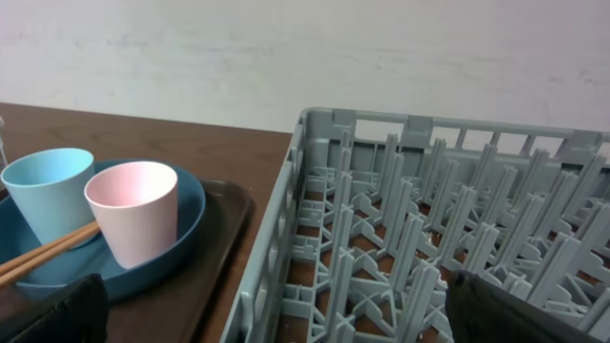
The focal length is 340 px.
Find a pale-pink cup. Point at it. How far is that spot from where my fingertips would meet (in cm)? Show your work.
Where the fingertips would meet: at (268, 302), depth ≈ 9.5 cm
Pale-pink cup: at (132, 190), depth ≈ 32.4 cm
Ahead = object depth − fingertip depth = 32.4 − 9.5 = 22.9 cm
Right of the fingertips ≈ -13.0 cm
Down from the fingertips ≈ -2.2 cm
Distance = √(ahead² + right² + down²) = √(22.9² + (-13.0)² + (-2.2)²) = 26.4 cm
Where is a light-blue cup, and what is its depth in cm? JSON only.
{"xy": [51, 213], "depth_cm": 30.1}
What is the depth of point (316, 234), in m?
0.377
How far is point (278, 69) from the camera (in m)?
0.579
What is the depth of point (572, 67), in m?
0.486
